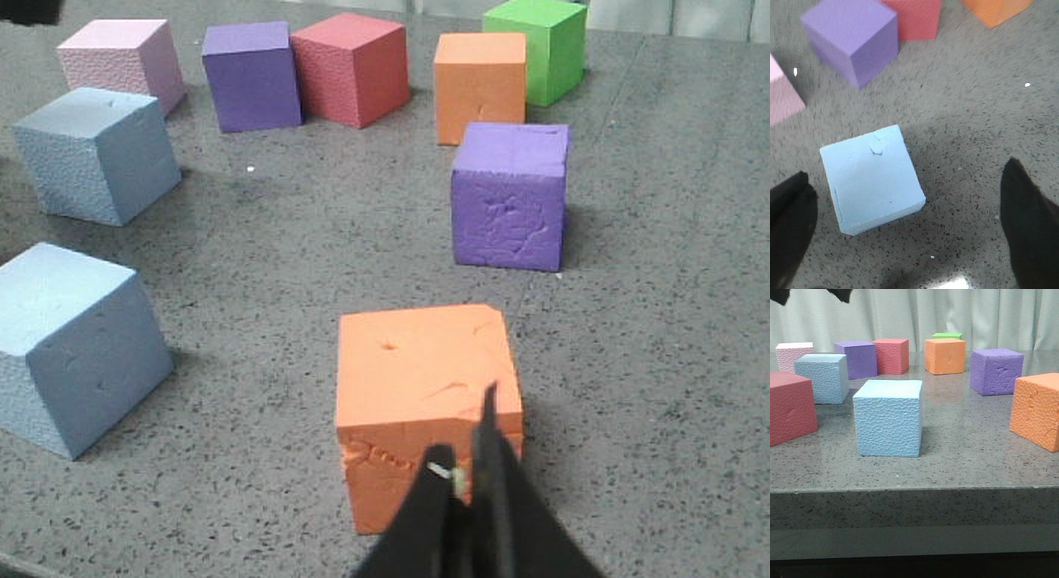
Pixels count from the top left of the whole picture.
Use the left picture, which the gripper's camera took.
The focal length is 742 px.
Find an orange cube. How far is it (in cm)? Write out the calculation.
Position in the image: (417, 381)
Opposite edges: (337, 427), (521, 399)
Size in the image = sqrt((521 - 337)**2 + (427 - 399)**2) = 186 px
Real size ~ 6.2 cm
Depth = focal length * real size / size in the image = 742 * 6.2 / 186 = 24.7 cm
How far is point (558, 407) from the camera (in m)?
0.330
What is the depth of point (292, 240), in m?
0.442
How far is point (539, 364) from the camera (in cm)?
35.2
